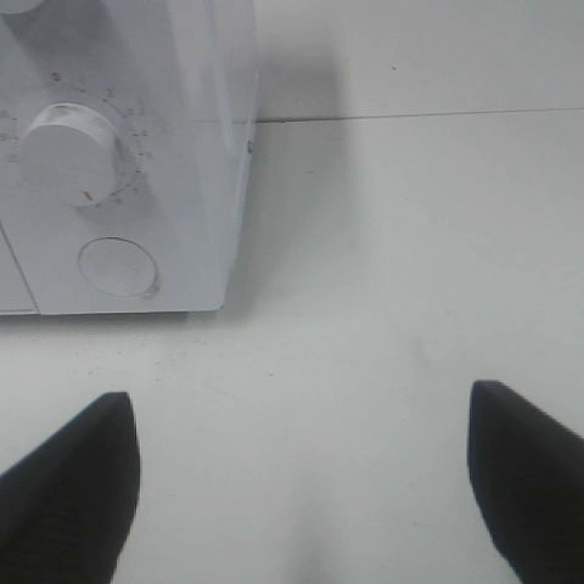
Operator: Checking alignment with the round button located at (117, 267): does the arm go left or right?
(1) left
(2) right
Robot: (1) left
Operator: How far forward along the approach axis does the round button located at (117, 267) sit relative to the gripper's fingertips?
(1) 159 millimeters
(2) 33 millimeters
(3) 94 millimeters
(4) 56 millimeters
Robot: (1) 159 millimeters
